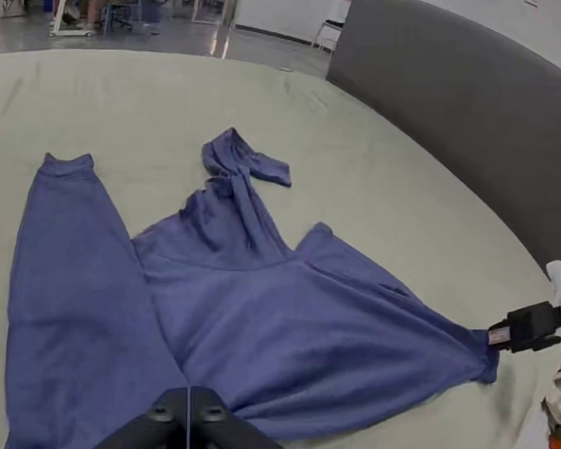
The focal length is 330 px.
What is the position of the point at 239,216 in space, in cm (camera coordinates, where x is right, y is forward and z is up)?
(-5.6, 45.0, 1.1)

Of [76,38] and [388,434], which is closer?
[388,434]

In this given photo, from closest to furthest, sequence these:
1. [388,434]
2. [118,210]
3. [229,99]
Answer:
[388,434] → [118,210] → [229,99]

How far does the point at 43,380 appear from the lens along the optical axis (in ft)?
0.653

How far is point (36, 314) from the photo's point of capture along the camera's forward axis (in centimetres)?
23.6

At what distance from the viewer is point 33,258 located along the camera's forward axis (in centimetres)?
27.7

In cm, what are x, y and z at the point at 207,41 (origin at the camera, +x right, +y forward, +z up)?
(-94.8, 449.1, 282.9)

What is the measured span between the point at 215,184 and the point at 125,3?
4.001m

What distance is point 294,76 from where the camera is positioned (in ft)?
4.483

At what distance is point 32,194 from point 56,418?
300mm

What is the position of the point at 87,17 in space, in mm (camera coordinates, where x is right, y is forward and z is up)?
(-2194, 3101, 2707)

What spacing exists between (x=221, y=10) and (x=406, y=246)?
301.36 inches

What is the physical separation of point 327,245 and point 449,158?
2.773 feet

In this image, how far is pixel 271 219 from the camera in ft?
1.530

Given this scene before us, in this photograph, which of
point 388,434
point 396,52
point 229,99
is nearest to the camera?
point 388,434

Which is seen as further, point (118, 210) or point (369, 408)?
point (118, 210)

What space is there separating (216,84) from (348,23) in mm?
848

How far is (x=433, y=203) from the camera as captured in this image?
31.00 inches

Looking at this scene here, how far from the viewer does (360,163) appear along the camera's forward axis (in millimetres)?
793

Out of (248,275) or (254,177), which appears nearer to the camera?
(248,275)

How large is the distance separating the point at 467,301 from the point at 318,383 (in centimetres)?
37.1

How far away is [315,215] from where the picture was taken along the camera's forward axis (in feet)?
1.760

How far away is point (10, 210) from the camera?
1.021 feet
